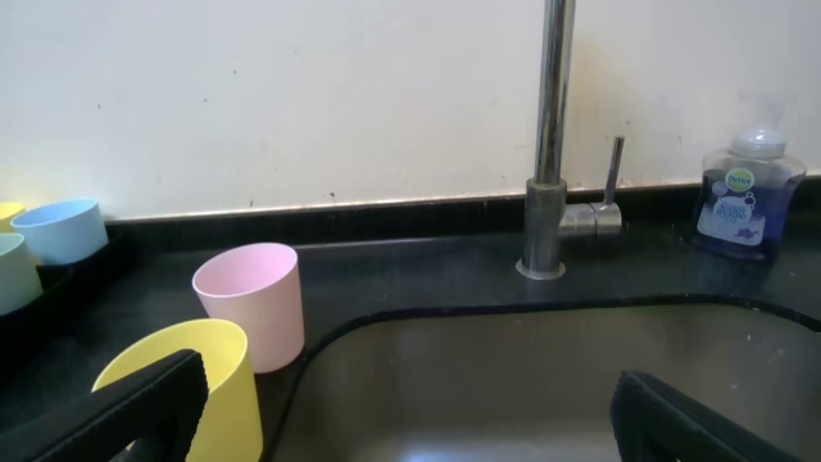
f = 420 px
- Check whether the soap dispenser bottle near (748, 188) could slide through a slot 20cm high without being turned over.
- Yes
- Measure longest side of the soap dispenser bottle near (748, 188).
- It's 12.3cm long.
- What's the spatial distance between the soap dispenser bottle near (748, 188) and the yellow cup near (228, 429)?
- approx 47.5cm
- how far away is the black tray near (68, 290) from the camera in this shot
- About 41.6cm.
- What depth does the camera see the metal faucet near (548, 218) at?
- 38.4cm, roughly.
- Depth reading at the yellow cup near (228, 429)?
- Approximately 21.9cm.
